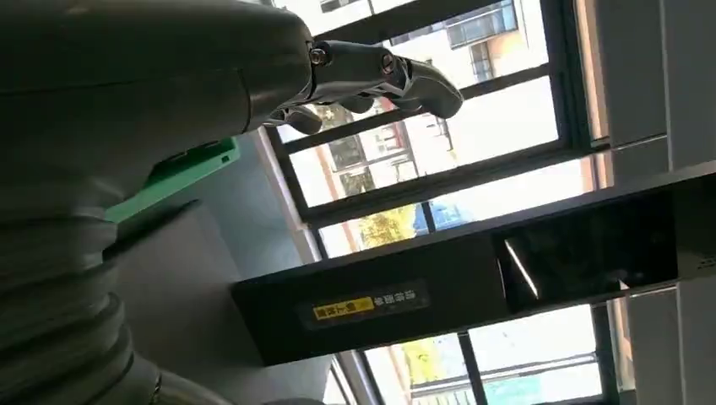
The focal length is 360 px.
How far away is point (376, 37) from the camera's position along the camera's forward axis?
1785 mm

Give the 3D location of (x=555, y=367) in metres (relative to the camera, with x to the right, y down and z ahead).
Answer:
(1.242, 1.064, 2.318)

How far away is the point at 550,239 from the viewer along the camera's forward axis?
418 mm

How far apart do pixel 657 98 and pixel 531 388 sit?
6.177ft

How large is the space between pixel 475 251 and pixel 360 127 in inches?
67.39

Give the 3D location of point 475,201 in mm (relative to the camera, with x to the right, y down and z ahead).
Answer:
(675, -13, 2169)

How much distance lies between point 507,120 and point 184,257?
1895mm

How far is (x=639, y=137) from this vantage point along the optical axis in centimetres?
169.4

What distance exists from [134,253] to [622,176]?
2.09 meters

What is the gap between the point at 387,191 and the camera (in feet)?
7.06

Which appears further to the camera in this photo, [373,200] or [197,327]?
[373,200]

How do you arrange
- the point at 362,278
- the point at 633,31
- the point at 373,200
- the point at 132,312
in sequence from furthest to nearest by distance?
the point at 373,200 → the point at 633,31 → the point at 362,278 → the point at 132,312

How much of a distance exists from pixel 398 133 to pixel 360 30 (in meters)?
0.57

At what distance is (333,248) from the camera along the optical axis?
94.47 inches

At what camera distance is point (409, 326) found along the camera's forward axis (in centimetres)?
47.3

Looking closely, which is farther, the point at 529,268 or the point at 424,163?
the point at 424,163

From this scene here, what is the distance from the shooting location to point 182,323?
395mm

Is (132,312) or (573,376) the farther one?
(573,376)

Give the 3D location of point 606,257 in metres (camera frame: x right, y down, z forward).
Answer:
(0.281, 0.063, 0.414)

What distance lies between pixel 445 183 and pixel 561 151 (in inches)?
25.08

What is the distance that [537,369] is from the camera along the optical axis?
7.660ft

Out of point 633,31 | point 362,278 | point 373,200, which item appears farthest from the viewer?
point 373,200

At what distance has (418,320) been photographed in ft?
1.54
